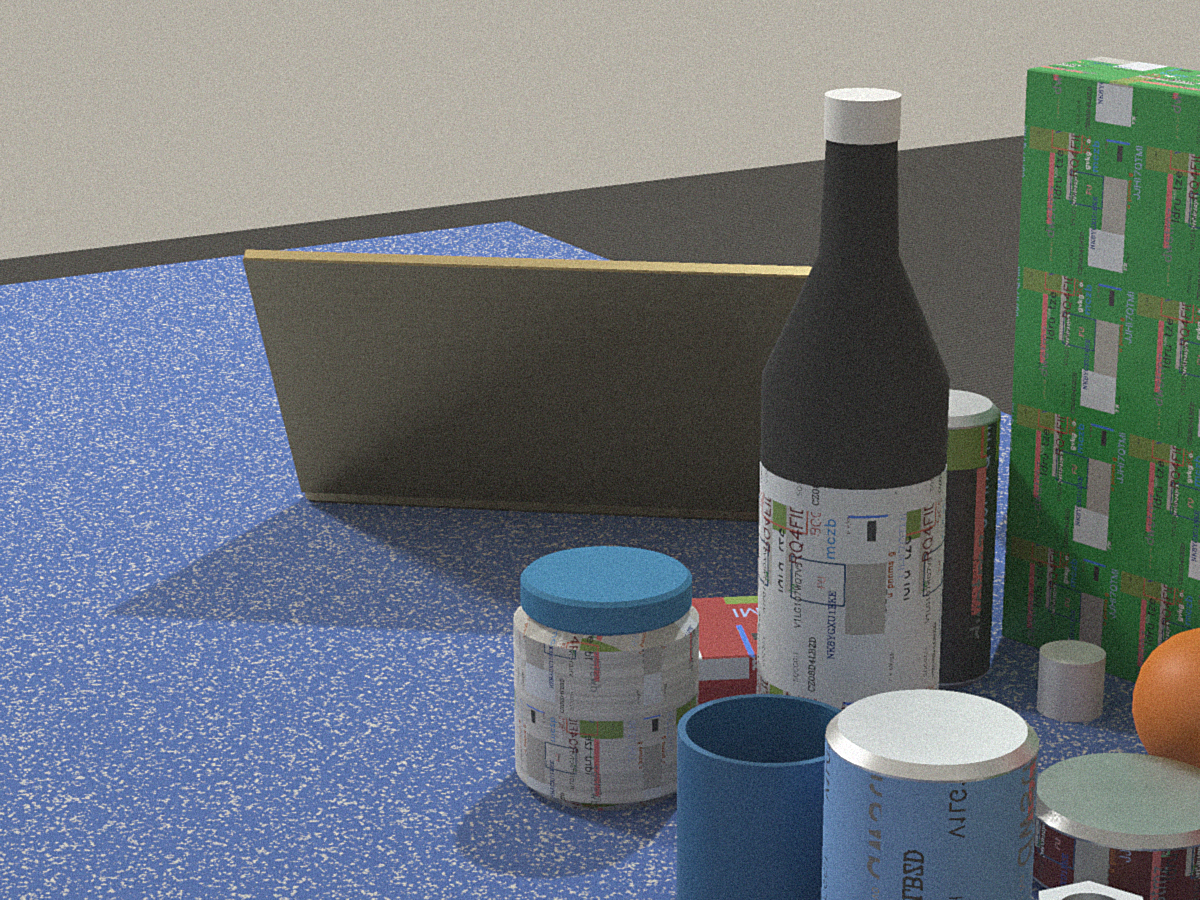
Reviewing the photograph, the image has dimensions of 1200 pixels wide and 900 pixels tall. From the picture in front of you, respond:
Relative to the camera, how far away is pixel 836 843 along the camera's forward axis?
0.917 m

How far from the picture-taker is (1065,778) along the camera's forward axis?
1057 millimetres

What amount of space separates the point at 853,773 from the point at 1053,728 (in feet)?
1.036

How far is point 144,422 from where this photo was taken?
1.658 meters

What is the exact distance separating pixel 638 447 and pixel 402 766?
0.331 m

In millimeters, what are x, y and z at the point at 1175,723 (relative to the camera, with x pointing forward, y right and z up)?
(1106, 241, -115)

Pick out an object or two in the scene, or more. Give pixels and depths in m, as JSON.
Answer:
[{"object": "laptop", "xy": [522, 380], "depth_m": 1.406}, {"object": "jar", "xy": [603, 675], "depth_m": 1.087}]

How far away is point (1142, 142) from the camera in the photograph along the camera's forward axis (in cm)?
117.7

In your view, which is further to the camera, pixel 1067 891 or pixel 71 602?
pixel 71 602

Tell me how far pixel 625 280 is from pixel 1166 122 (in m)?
0.300

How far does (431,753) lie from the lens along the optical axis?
1.169m

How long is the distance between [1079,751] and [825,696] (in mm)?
158

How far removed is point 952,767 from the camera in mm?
888

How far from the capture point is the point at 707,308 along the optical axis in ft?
4.418

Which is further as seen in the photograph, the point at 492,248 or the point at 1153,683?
the point at 492,248

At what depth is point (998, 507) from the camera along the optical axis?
1.492m

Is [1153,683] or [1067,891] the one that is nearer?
[1067,891]

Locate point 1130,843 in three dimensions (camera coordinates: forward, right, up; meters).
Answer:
(1.007, 0.203, -0.150)
